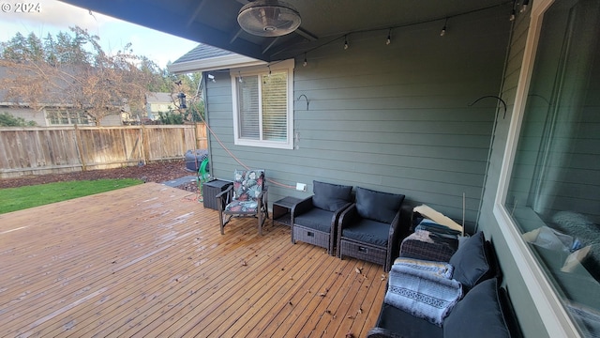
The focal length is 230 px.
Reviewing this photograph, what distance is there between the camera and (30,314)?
2.06 metres

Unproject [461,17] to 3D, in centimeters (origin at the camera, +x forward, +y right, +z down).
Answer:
(247, 174, -163)

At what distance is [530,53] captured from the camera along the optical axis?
160 centimetres

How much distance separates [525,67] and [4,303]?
4.86m

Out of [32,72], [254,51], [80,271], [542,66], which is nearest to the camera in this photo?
[542,66]

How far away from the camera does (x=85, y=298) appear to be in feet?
7.36

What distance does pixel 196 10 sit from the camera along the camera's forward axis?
7.97 ft

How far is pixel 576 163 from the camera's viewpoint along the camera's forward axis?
1.04 metres

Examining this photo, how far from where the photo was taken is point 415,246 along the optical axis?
216 cm

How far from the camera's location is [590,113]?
976mm

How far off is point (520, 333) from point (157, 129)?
944 cm

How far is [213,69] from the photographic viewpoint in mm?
4074

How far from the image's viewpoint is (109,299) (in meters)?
2.22

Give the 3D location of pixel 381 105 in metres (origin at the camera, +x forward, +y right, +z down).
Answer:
(3.05, 1.07, -0.84)

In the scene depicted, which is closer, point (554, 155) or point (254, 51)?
point (554, 155)

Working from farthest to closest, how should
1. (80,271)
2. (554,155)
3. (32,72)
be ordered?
(32,72) > (80,271) > (554,155)

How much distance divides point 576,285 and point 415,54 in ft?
8.72

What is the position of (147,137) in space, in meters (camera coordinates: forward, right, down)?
(7.79, -5.16, -1.06)

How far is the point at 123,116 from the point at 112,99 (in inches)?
162

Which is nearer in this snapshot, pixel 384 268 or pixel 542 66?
pixel 542 66

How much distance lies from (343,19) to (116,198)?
18.0 ft

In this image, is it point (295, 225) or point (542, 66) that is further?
point (295, 225)

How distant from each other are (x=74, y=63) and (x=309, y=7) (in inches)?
418
